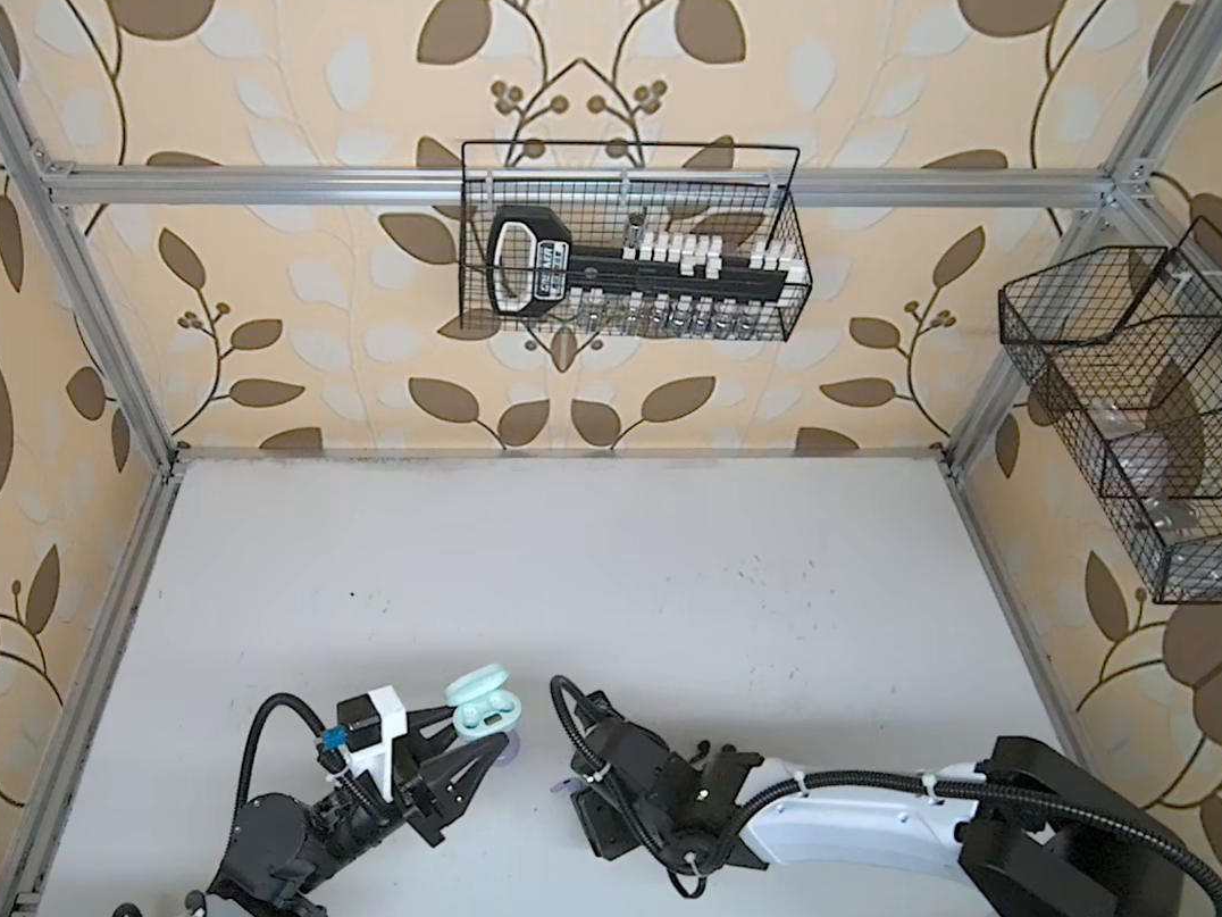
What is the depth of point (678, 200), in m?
0.931
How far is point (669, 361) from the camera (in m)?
1.141
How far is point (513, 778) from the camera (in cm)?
91.8
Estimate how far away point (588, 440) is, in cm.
124.9
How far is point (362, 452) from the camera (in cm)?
125.1
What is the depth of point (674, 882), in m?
0.759
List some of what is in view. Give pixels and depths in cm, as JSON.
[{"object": "black tool in basket", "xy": [535, 264], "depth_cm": 84.8}]
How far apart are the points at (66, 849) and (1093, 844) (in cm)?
91.0
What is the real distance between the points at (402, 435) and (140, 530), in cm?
40.2
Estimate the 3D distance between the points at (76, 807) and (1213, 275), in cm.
127.6
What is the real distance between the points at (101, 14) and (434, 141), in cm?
34.1
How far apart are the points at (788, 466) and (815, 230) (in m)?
0.356
